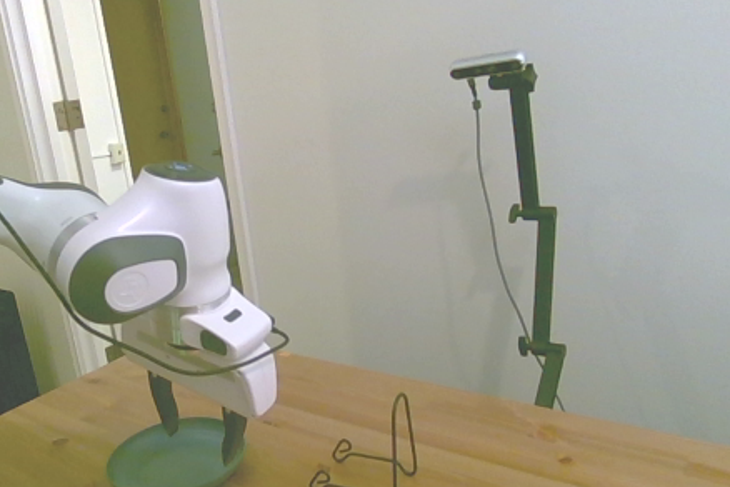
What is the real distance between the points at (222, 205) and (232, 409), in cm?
22.8
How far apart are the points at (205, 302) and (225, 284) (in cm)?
3.0
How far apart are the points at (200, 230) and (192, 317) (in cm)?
9.3
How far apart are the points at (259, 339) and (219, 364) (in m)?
0.059
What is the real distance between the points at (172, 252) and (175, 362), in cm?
18.0
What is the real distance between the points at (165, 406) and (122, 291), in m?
0.254
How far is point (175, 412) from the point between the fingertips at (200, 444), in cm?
4.8
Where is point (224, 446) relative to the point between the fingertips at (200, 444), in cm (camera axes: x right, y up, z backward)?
3.1, 1.1, 4.4
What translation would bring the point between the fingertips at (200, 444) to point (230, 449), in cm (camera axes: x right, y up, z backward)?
3.9, 0.7, 4.3
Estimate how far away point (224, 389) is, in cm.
69.1
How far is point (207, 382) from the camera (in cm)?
70.3
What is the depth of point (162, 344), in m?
0.727
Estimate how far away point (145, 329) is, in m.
0.730
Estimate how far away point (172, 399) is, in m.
0.782
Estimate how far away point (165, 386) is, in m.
0.764
